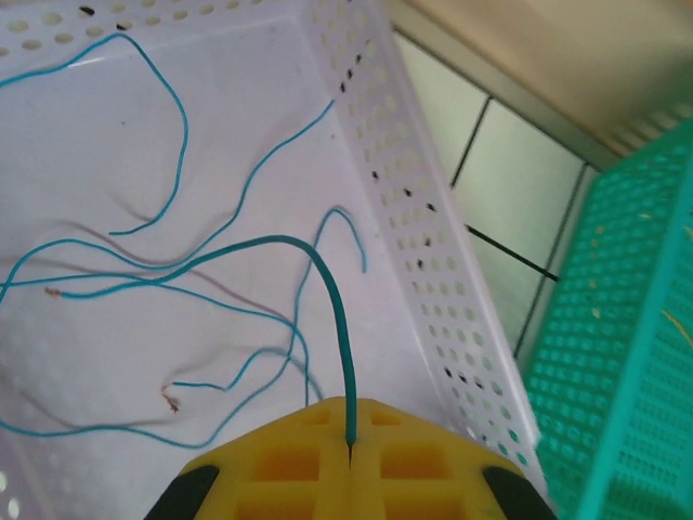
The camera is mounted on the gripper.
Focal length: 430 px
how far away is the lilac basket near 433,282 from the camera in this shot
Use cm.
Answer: 25 cm.
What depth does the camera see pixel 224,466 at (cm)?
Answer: 6 cm.
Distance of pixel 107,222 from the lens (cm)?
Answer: 24 cm.
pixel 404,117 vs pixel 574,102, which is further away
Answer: Pixel 574,102.
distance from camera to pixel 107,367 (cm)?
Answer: 23 cm.
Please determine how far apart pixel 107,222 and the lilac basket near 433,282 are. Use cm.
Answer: 19 cm.
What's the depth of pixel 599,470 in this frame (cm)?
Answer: 20 cm.
